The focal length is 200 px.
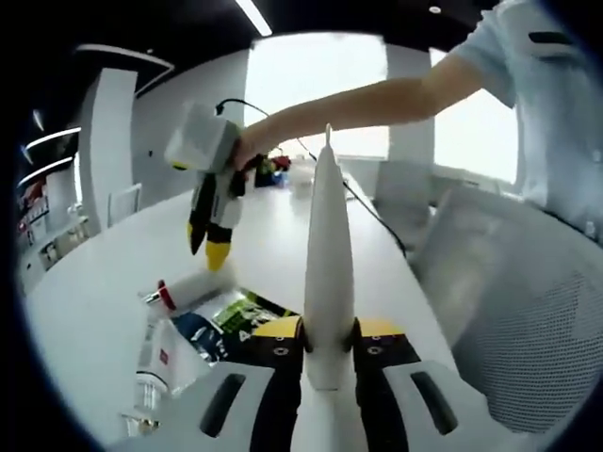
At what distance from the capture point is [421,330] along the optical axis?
191 mm

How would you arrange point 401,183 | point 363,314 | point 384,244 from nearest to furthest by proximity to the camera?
point 363,314, point 384,244, point 401,183

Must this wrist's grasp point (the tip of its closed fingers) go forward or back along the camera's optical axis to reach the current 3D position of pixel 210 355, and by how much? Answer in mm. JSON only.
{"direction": "forward", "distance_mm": 28}

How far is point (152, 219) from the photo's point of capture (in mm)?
579

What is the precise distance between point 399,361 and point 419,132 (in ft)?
8.408

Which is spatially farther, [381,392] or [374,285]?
[374,285]

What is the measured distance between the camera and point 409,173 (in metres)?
1.531

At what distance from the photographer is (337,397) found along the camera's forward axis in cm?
12.6

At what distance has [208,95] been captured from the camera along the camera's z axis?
182.5 cm

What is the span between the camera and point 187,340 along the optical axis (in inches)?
6.43

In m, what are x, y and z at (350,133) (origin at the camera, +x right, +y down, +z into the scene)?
(0.345, -1.149, 2.101)

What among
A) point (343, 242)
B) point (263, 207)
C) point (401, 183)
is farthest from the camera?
point (401, 183)

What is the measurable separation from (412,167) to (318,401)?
1.743 m

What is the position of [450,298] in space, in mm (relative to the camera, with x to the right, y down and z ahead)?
(170, 86, 211)

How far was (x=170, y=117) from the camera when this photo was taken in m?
1.720

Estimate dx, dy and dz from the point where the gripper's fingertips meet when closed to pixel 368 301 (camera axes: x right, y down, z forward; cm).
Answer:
(6.5, 4.0, 12.0)

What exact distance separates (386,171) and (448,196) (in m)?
1.361

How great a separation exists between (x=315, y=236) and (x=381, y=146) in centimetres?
239.6

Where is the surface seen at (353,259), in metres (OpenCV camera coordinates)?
(0.057, 0.048, 0.346)

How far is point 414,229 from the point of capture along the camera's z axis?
4.473 ft

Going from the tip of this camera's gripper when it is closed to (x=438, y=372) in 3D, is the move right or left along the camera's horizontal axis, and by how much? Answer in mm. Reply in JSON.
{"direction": "right", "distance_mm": 44}

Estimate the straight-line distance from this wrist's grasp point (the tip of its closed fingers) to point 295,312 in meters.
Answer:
0.117

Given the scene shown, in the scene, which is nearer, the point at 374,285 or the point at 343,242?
the point at 343,242

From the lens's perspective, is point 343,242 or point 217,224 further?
point 217,224

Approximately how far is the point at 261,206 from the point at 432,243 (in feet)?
1.855

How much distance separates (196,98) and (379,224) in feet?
9.341

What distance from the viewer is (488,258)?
0.188 m
